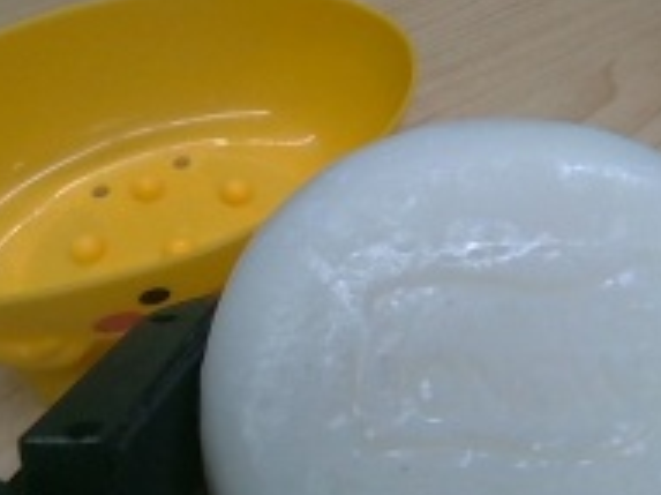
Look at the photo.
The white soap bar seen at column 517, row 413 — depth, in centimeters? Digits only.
6.7
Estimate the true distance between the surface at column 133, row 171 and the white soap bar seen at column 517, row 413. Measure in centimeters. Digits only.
14.2
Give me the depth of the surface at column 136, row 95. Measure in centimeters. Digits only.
18.9
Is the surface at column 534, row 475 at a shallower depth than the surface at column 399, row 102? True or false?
true
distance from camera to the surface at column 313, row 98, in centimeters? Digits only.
18.9
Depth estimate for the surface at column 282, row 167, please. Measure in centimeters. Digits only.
18.7
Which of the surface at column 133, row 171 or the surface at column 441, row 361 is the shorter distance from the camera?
surface at column 441, row 361
